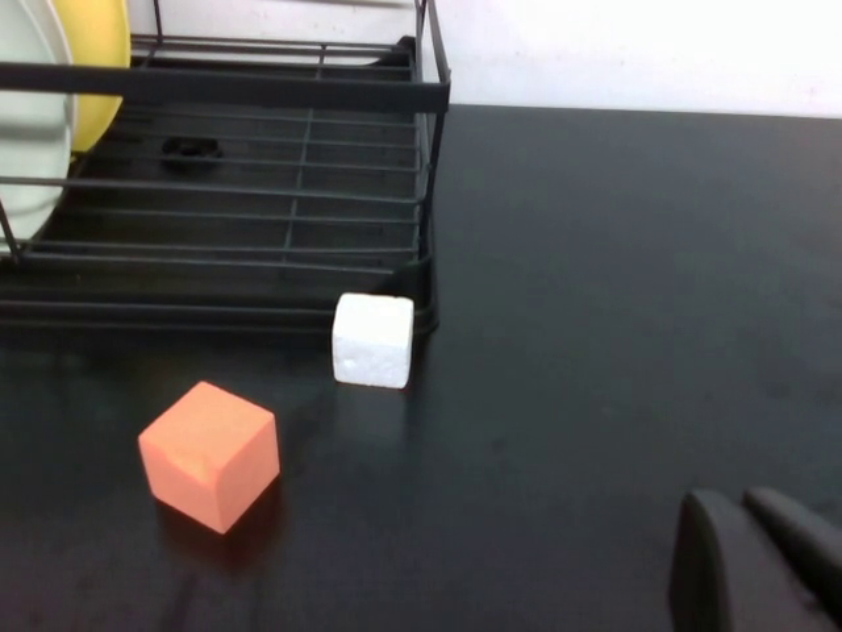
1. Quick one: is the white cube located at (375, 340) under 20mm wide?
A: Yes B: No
B
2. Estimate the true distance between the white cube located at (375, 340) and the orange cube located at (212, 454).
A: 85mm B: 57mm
A
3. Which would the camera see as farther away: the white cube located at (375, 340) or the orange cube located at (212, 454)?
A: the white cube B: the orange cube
A
